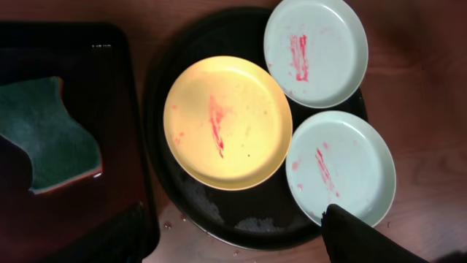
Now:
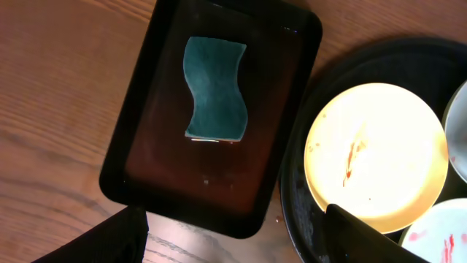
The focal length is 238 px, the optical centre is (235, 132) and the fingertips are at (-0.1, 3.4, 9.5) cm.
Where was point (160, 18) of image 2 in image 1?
out of view
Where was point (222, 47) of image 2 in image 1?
[28, 88]
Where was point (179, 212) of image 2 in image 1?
out of view
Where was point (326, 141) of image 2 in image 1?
[187, 127]
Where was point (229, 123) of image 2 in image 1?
[77, 157]
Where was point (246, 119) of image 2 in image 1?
[96, 144]
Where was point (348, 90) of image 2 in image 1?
[180, 76]
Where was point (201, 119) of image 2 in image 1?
[43, 168]
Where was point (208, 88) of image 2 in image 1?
[34, 135]
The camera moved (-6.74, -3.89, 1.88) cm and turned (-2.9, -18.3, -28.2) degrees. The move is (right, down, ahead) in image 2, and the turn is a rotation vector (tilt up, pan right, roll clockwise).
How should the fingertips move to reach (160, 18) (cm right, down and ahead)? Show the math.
Match in image 1: out of view, so can't triangulate
Estimated depth ≈ 27.4 cm
Right of the camera = (x - centre x) · depth / focal length = (160 - 235) · 27.4 / 238 = -8.6 cm
Down from the camera = (y - centre y) · depth / focal length = (18 - 132) · 27.4 / 238 = -13.1 cm
From the fingertips = (right, down, depth) - fingertips = (-8.6, -13.1, 27.4) - (-0.1, 3.4, 9.5) = (-8.5, -16.5, 17.9) cm
Would closing now pinch that exact spot? no
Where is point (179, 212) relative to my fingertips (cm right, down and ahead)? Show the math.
Match in image 1: out of view, so can't triangulate
Estimated depth ≈ 28.9 cm
Right of the camera = (x - centre x) · depth / focal length = (179 - 235) · 28.9 / 238 = -6.8 cm
Down from the camera = (y - centre y) · depth / focal length = (212 - 132) · 28.9 / 238 = 9.7 cm
From the fingertips = (right, down, depth) - fingertips = (-6.8, 9.7, 28.9) - (-0.1, 3.4, 9.5) = (-6.7, 6.3, 19.4) cm
Would closing now pinch that exact spot? no
